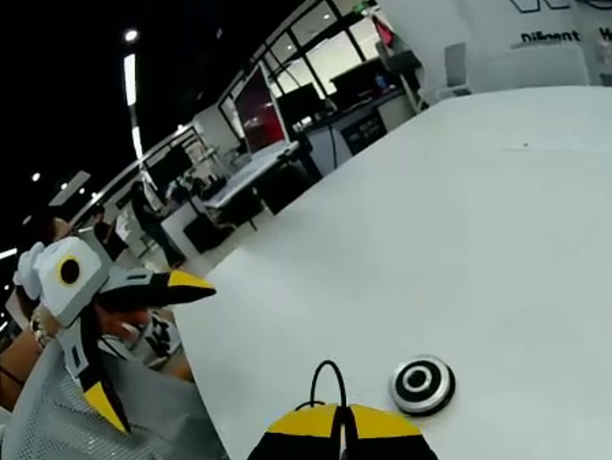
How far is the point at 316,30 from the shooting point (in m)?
3.35

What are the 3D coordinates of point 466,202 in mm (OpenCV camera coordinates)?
(201, -39, 323)

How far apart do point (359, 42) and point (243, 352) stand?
12.343 feet

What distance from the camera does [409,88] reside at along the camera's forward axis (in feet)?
7.19

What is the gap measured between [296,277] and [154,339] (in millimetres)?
468

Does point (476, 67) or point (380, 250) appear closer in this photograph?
point (380, 250)

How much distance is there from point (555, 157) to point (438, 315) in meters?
0.32

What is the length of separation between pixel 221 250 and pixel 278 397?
3439 millimetres

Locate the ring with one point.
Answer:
(329,366)

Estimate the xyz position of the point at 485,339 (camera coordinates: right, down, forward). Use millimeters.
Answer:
(128, 77, 167)

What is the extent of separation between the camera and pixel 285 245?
499 millimetres

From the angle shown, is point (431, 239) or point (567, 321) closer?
point (567, 321)

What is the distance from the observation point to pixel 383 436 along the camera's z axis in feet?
0.23

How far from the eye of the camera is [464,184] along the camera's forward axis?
0.36m

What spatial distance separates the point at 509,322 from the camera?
165 millimetres

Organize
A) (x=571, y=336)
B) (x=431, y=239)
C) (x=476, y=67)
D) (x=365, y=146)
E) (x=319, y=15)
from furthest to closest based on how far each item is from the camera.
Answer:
(x=319, y=15), (x=365, y=146), (x=476, y=67), (x=431, y=239), (x=571, y=336)

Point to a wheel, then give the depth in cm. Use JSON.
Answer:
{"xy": [423, 385], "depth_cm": 14.8}

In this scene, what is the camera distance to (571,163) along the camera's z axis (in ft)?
0.87

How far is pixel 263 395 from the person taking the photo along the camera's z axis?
0.24 m
